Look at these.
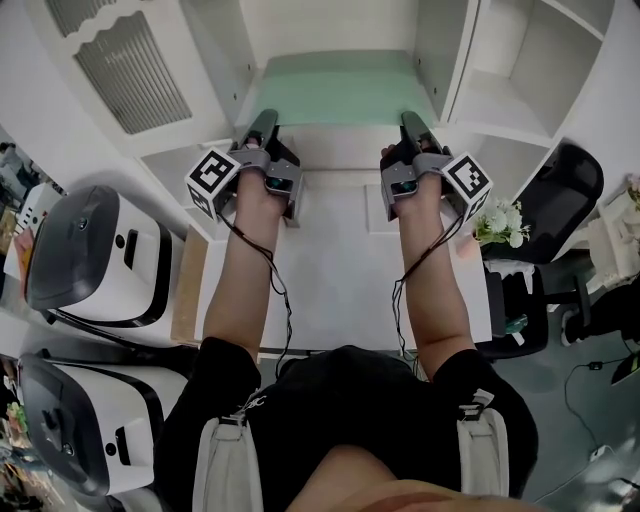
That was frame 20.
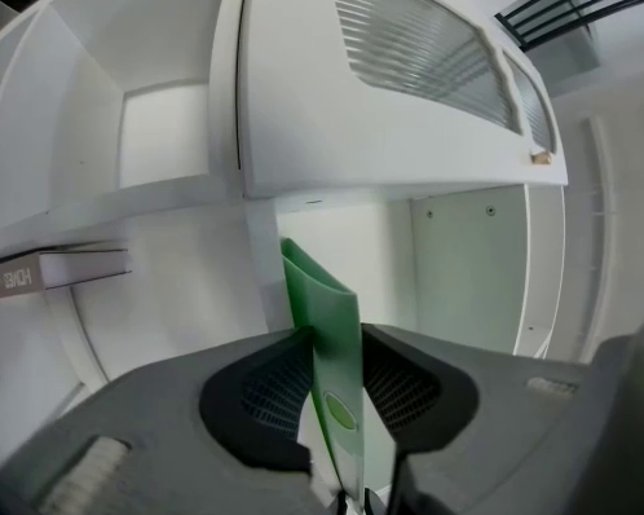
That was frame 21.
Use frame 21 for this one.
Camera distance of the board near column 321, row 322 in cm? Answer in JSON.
{"answer_cm": 10.8}

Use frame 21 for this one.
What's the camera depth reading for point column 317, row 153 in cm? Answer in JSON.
{"answer_cm": 8.3}

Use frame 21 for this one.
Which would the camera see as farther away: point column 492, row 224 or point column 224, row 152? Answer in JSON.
{"answer": "point column 492, row 224"}

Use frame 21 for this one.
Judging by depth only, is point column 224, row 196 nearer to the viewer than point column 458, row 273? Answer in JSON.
{"answer": true}

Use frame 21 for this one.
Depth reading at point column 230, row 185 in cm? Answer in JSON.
{"answer_cm": 8.8}

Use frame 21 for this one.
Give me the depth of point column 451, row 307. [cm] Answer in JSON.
{"answer_cm": 34.2}

